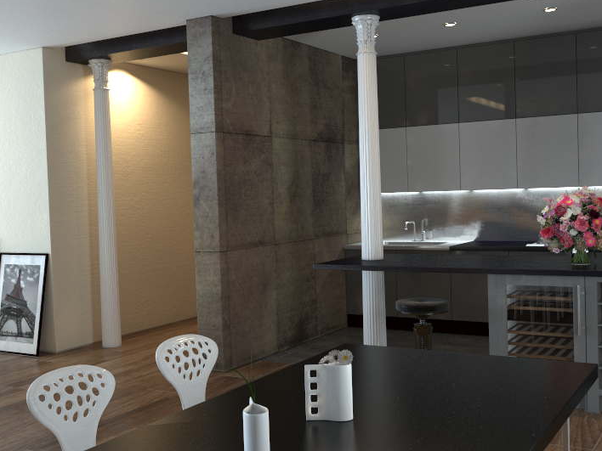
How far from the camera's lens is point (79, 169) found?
768cm

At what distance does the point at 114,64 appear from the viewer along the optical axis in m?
8.12

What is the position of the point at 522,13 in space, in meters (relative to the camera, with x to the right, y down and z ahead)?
(1.93, -1.85, 6.55)

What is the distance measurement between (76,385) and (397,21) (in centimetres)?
482

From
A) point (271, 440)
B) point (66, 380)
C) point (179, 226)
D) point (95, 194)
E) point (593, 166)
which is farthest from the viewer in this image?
point (179, 226)

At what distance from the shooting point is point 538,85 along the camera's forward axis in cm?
755

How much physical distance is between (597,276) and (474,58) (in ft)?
12.1

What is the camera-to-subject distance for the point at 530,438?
2274 mm

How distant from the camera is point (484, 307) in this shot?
7.53 m

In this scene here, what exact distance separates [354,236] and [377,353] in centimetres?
503

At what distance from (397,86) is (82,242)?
3.77 m

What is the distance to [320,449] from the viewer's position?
223 cm

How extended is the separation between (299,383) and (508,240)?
5.63m

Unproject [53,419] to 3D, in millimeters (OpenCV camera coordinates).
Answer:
(-923, 722, 2810)

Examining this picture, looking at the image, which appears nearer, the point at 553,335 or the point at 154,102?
the point at 553,335

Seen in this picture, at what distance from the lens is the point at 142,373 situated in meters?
6.45

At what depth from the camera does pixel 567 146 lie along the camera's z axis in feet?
24.4

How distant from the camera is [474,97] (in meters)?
7.89

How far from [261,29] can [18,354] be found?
396cm

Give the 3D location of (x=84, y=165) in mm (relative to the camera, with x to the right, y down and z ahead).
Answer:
(-2227, -621, 7748)

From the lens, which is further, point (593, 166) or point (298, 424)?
point (593, 166)

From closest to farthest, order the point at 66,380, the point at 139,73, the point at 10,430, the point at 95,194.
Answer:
the point at 66,380 → the point at 10,430 → the point at 95,194 → the point at 139,73

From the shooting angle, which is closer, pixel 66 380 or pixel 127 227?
pixel 66 380
